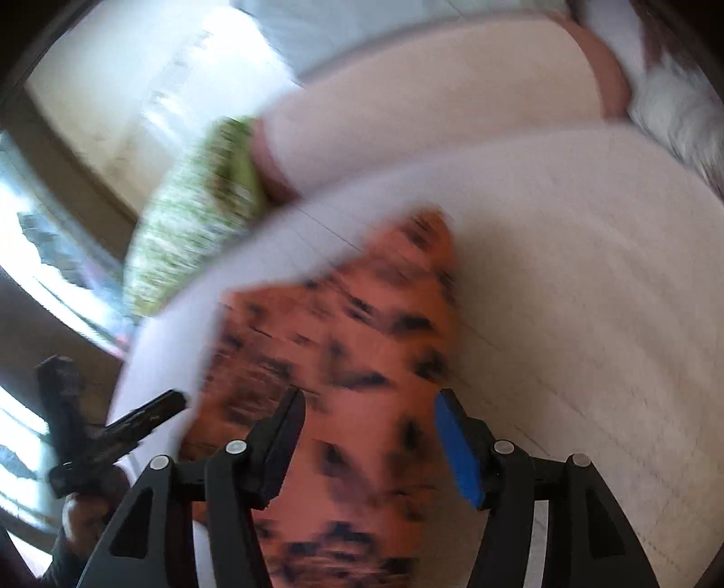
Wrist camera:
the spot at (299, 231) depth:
39.8 cm
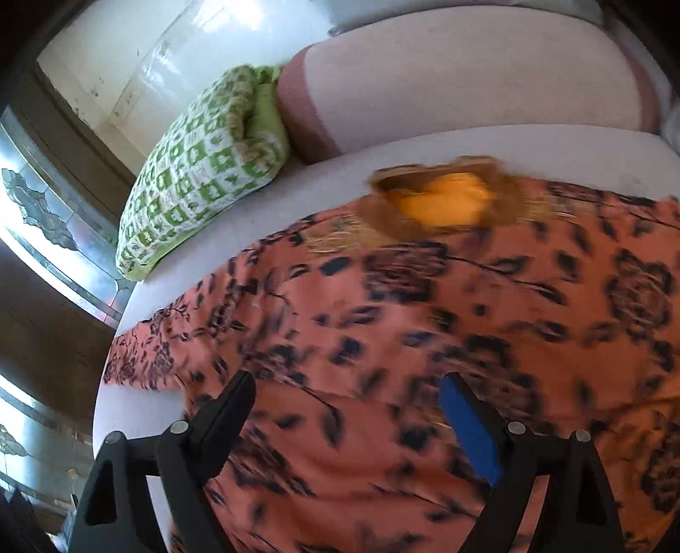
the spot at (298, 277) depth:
22.3 cm
